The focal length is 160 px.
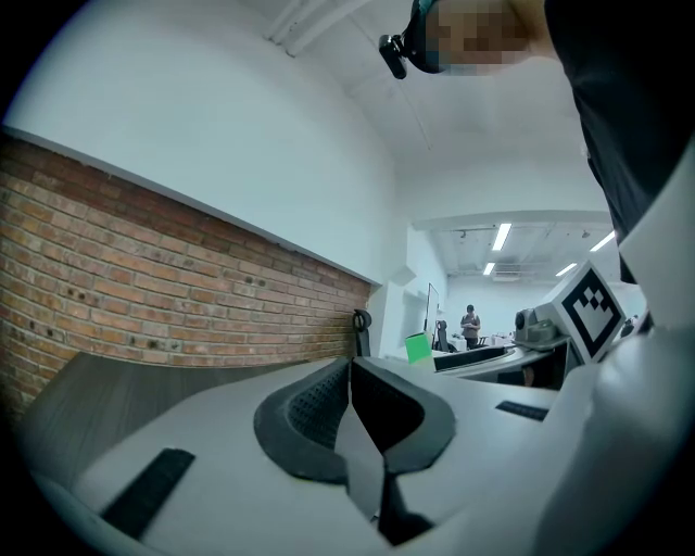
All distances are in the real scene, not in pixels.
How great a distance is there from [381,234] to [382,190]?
0.480 meters

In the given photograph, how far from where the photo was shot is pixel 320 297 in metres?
1.109

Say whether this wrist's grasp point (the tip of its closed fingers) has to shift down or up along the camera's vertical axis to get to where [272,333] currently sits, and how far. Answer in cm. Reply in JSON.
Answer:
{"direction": "down", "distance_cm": 25.6}

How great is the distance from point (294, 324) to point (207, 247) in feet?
2.047

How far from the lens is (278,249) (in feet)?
2.828

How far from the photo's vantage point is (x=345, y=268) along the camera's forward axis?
1140 millimetres

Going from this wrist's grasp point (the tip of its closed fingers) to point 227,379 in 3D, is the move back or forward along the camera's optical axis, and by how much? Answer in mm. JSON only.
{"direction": "forward", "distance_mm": 421}

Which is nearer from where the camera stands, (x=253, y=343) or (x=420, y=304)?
(x=253, y=343)

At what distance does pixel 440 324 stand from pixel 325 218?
100.86 inches

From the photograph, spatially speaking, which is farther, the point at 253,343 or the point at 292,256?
the point at 292,256

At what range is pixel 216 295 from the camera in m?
0.616

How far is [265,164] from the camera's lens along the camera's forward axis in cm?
64.0

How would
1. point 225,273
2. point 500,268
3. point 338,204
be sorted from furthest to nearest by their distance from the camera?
point 500,268, point 338,204, point 225,273

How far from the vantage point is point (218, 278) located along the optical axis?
0.624m

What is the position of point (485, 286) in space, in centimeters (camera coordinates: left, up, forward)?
(-451.5, -28.1, 444.1)

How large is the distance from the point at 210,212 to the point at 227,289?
34.7cm

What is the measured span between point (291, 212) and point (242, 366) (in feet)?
2.699

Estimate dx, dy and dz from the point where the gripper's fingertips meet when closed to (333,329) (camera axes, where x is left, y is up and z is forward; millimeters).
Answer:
(115, -343, 1100)

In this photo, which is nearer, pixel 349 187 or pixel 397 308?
pixel 349 187

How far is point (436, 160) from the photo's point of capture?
5.025 ft

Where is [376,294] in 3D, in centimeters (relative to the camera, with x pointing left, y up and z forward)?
(-26.9, -16.4, 153.8)

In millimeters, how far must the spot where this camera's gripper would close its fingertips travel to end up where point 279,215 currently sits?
780

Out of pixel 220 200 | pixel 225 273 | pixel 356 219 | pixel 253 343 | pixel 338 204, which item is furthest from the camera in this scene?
pixel 356 219

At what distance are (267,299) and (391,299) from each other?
1118 millimetres

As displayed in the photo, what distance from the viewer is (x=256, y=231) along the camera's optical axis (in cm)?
69.7

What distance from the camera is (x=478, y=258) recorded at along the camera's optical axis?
3936 millimetres

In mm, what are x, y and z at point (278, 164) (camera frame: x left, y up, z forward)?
(348, 568, 691)
